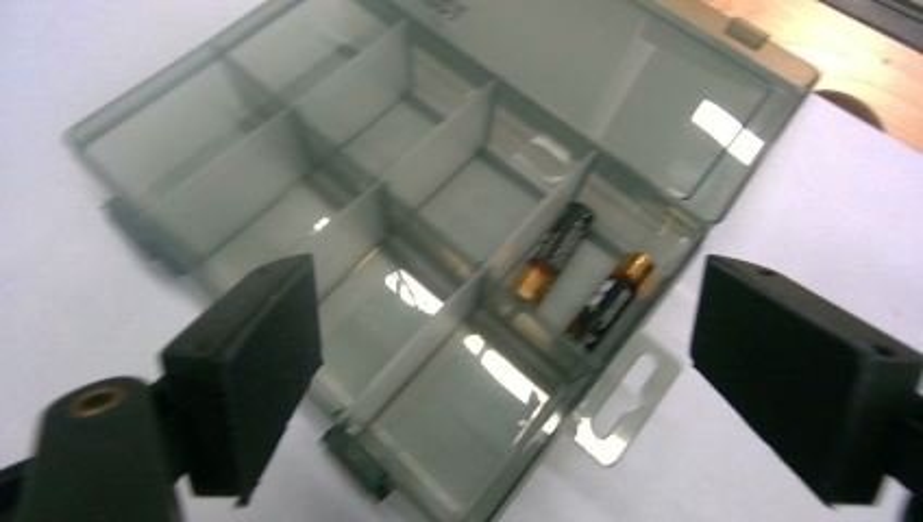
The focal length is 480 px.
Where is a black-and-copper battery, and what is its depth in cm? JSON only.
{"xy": [610, 299], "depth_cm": 17.9}
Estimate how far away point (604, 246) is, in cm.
20.3
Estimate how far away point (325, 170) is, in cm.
20.6
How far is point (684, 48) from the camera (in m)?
0.246
